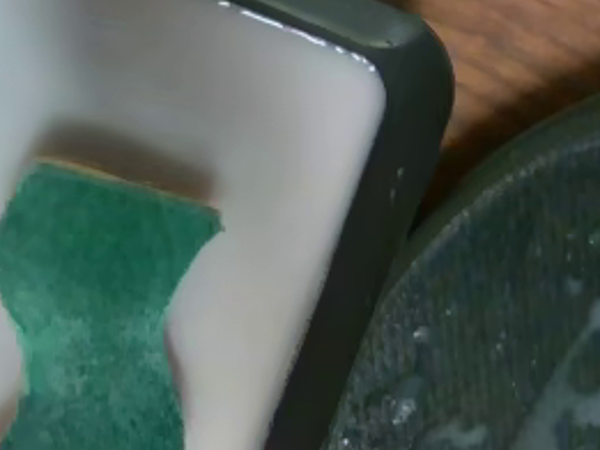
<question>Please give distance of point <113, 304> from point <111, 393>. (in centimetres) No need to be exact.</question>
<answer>roughly 3cm</answer>
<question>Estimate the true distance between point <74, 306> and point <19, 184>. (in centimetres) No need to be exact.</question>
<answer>Around 4cm.</answer>
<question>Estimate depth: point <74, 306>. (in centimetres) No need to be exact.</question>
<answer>That's 23cm.</answer>
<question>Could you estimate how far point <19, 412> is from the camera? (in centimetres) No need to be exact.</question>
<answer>Close to 23cm.</answer>
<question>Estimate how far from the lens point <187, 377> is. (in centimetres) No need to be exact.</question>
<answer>Roughly 27cm.</answer>
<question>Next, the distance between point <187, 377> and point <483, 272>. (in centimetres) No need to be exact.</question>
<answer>12cm or so.</answer>
